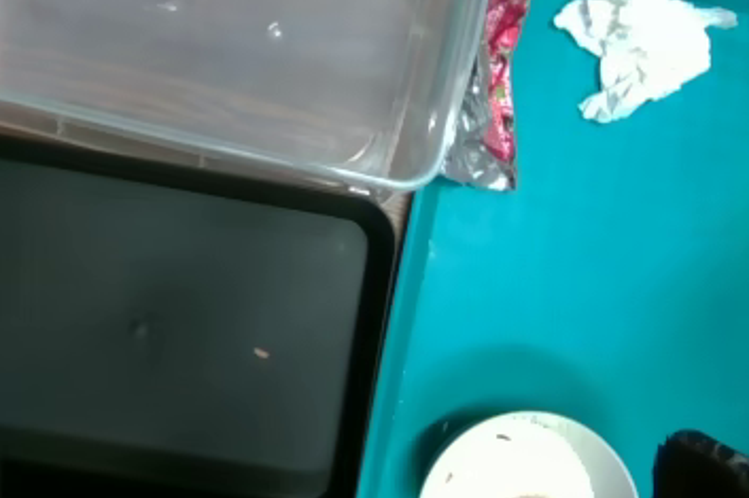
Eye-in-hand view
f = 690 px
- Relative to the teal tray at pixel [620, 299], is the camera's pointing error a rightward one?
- No.
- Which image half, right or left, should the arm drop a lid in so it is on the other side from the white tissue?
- Left.
